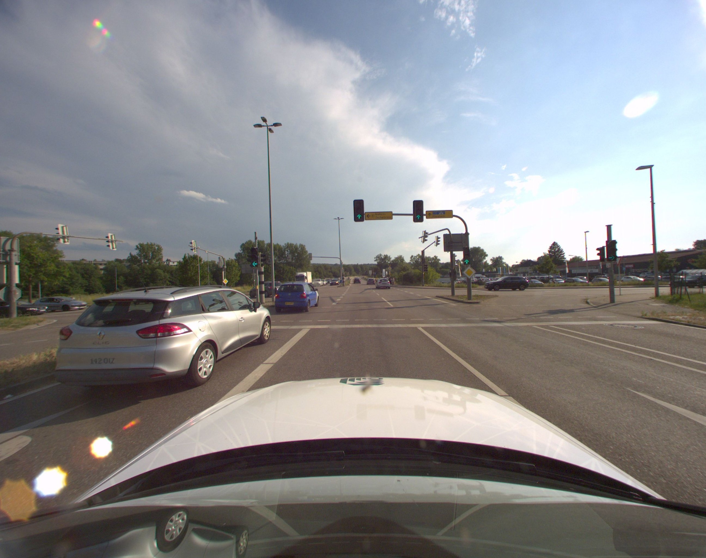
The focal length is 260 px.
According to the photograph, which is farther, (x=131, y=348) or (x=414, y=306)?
(x=414, y=306)

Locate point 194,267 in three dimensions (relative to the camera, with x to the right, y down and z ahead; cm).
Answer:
(-3459, -209, 5601)

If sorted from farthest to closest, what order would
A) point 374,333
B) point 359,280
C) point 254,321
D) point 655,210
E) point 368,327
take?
point 359,280
point 655,210
point 368,327
point 374,333
point 254,321

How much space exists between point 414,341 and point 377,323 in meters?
2.98

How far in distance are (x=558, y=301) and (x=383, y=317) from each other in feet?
41.2

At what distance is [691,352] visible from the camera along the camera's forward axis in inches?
200

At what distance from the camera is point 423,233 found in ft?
92.1

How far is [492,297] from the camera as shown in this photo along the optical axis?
19437 millimetres

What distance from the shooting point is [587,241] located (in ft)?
126

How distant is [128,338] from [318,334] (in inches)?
188

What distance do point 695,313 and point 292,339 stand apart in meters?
14.0

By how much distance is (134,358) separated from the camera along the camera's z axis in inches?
118

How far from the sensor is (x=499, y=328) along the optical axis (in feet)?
25.9

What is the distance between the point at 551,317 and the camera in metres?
9.63

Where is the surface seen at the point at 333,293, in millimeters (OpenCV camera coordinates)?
(-2623, 1708, 28349)

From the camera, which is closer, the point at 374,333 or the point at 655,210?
the point at 374,333

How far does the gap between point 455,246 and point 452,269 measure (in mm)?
1927

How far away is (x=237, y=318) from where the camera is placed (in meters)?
5.12

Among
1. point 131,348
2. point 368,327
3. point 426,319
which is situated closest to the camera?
point 131,348

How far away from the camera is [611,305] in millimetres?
13128

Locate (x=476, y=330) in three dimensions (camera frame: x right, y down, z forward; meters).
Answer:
(3.39, 1.51, 7.56)

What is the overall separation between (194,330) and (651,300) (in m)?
20.5

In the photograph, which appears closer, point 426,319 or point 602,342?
point 602,342
